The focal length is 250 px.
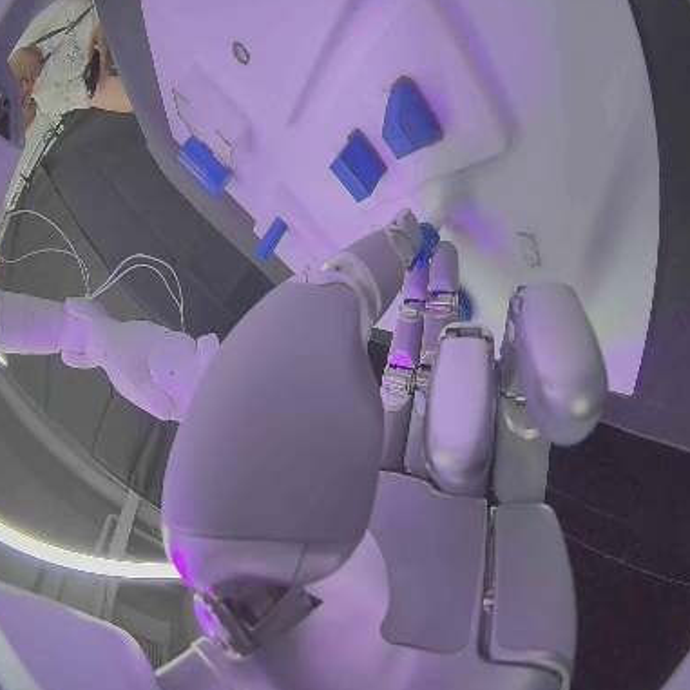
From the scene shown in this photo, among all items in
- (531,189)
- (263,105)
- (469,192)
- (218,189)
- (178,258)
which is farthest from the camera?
(178,258)

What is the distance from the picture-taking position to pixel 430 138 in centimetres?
7.8

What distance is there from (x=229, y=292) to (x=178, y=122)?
44.27 inches

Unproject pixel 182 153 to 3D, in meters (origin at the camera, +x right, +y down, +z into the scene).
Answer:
(-0.192, -0.174, 0.216)

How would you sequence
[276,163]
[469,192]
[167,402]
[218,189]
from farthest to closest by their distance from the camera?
1. [167,402]
2. [218,189]
3. [276,163]
4. [469,192]

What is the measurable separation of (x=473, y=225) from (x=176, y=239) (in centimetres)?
149.0

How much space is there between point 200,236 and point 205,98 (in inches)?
51.78

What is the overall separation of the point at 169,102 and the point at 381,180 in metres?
0.294

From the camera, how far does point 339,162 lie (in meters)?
0.103

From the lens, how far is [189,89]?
0.436 feet

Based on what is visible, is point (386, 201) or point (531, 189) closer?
point (531, 189)

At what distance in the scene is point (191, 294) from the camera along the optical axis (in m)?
1.182

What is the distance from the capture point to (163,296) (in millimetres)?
1082

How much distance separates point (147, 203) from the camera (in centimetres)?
102.9

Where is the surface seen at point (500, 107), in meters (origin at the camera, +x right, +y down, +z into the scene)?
(0.053, -0.065, 0.059)

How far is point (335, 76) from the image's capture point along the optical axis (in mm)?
87

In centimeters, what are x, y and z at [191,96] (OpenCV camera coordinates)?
(-12.6, -15.5, 13.5)

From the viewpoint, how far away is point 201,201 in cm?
54.9

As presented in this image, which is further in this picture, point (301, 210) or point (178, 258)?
point (178, 258)

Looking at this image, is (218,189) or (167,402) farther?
(167,402)

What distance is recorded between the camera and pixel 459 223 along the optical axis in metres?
0.119

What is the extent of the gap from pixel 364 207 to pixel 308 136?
0.173ft

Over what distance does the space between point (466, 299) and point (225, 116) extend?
219mm
